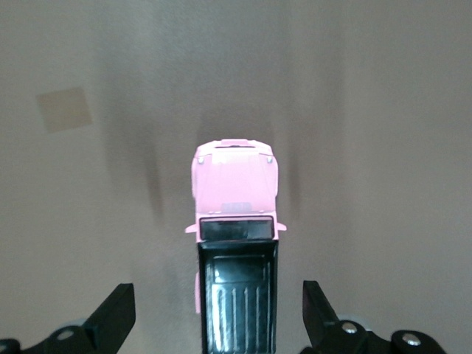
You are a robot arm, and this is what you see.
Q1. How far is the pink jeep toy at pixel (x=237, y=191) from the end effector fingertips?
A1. 57 mm

